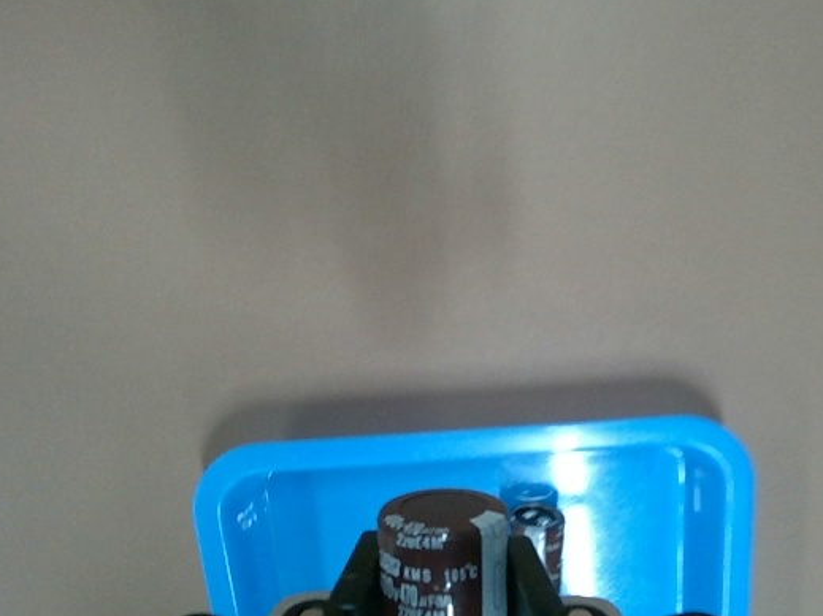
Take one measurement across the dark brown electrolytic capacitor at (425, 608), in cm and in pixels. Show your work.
True span ≈ 2.7 cm
Edge pixels: (382, 608), (506, 608)
Span in pixels = 506 - 382 = 124 px
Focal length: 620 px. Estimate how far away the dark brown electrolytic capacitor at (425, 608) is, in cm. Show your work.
Depth = focal length · true span / span in pixels = 620 · 2.7 / 124 = 13.5 cm
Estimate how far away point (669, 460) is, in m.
0.312
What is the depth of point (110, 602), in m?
0.329
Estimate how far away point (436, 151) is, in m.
0.278
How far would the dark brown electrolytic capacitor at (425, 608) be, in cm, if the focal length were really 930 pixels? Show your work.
Depth = focal length · true span / span in pixels = 930 · 2.7 / 124 = 20.2 cm
